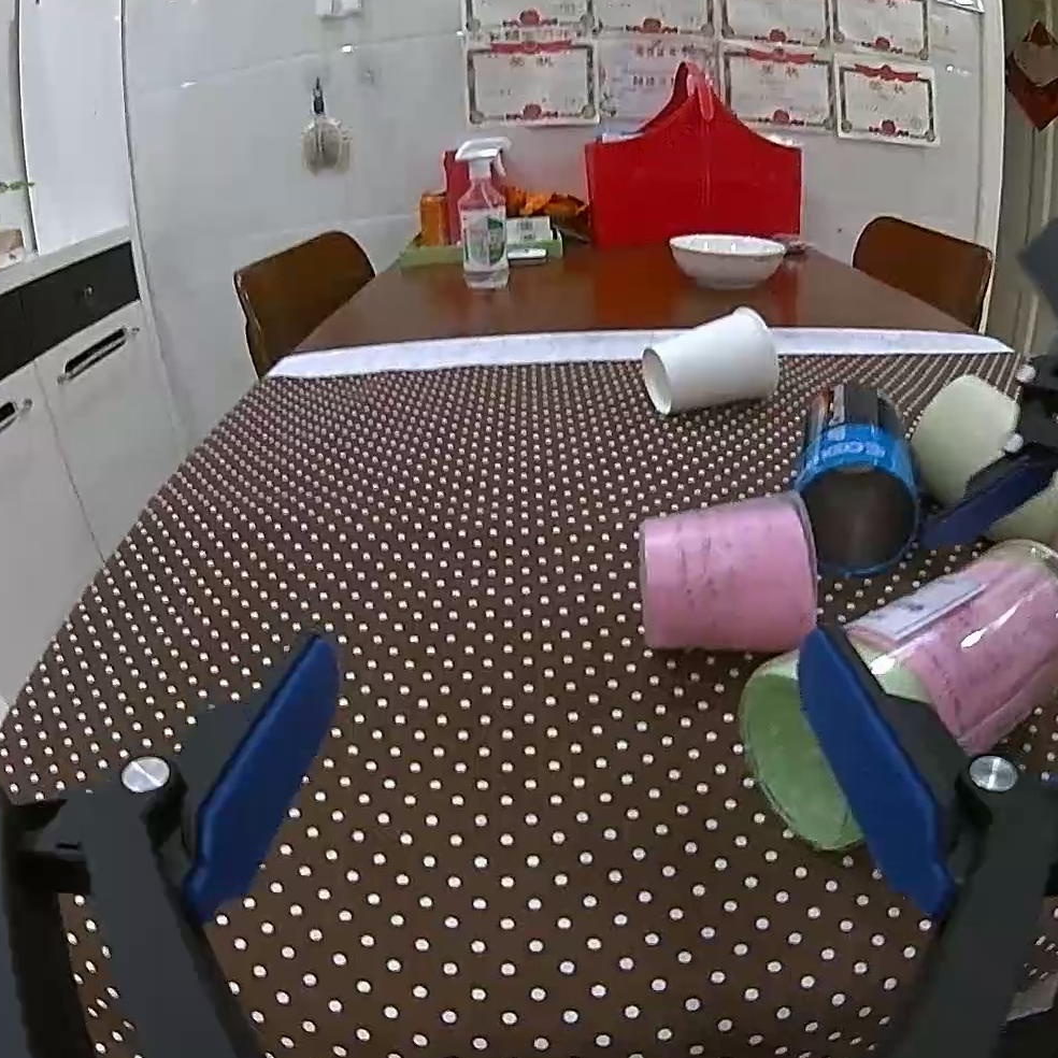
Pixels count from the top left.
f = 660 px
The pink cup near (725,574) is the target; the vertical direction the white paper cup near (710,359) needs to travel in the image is down.
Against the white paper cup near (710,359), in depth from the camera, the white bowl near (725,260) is farther.
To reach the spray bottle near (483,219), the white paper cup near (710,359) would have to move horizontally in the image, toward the left.
